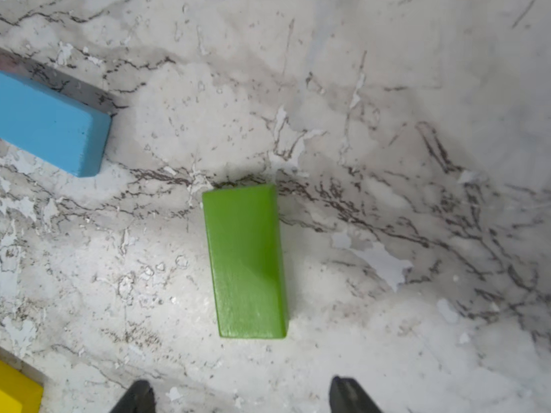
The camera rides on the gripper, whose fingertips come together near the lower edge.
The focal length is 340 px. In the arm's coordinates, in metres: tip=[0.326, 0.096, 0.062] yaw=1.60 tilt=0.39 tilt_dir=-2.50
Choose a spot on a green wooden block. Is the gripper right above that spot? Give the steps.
Green wooden block: pixel (247, 259)
Going straight down, the gripper lands at: (262, 324)
Gap right in the picture ≈ -0.006 m
Gap up in the picture ≈ 0.025 m
Picture right, in the arm's axes = (cos(yaw), sin(yaw)) = (cos(1.60), sin(1.60)) = (-0.029, 1.000)
Picture up, in the arm's axes = (-sin(yaw), cos(yaw)) = (-1.000, -0.029)
Move = gap right × picture right + gap up × picture up = -0.006 × (-0.029, 1.000) + 0.025 × (-1.000, -0.029) = (-0.025, -0.007) m
Target = tip + move = (0.326, 0.096) + (-0.025, -0.007) = (0.301, 0.089) m
Length of the move = √((-0.025)² + (-0.007)²) = 0.026 m
Lined up (within 0.02 m)? 0.026 ≥ 0.02, so no
